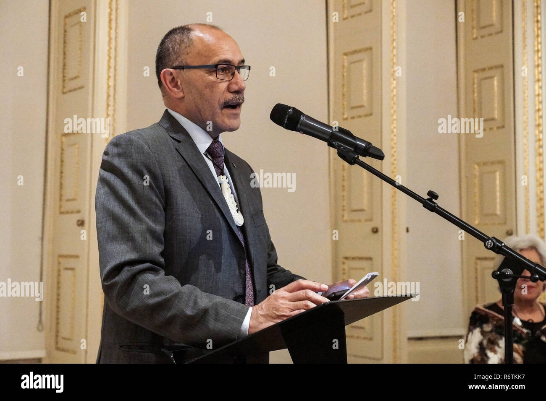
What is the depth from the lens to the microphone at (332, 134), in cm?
170.4
